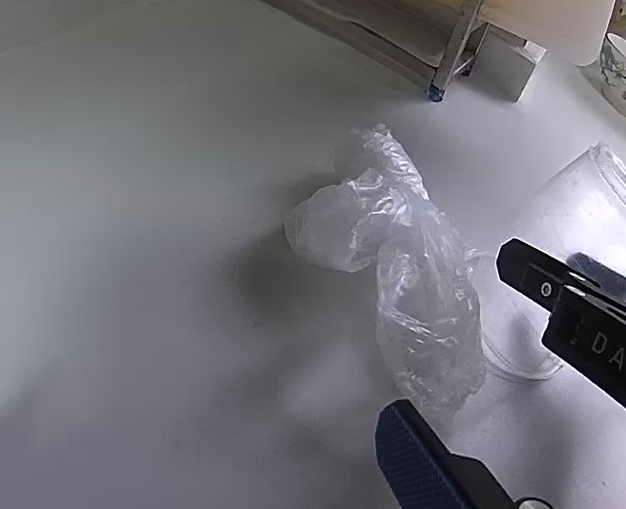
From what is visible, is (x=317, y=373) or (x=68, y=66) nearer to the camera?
(x=317, y=373)

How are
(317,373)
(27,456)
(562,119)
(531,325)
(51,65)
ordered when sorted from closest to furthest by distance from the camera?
(27,456) < (317,373) < (531,325) < (51,65) < (562,119)

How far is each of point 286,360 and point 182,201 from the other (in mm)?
87

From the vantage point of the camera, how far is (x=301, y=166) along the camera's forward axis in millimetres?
260

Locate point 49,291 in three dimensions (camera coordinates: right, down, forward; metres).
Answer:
(-0.100, 0.014, 0.176)

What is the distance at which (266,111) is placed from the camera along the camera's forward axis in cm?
28.2

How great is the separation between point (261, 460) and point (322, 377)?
0.134 feet

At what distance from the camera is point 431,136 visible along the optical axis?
0.31m

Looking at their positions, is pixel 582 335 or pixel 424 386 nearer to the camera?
pixel 582 335

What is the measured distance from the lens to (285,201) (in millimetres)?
241

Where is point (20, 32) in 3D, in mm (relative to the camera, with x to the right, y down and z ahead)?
(-178, -146, 265)

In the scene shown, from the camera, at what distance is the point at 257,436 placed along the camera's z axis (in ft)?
0.55

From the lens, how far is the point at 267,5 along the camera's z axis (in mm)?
379

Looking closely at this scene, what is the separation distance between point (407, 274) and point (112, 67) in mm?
215

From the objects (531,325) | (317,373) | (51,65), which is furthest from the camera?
(51,65)

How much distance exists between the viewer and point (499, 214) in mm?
286

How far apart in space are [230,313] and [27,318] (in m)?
0.08

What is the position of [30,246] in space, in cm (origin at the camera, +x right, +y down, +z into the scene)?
(-11.4, -0.3, 18.5)

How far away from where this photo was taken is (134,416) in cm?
15.8

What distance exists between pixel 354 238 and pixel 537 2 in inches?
8.48

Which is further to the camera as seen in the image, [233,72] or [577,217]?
[233,72]

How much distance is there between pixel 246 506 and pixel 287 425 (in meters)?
0.03

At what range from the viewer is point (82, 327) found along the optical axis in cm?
17.2
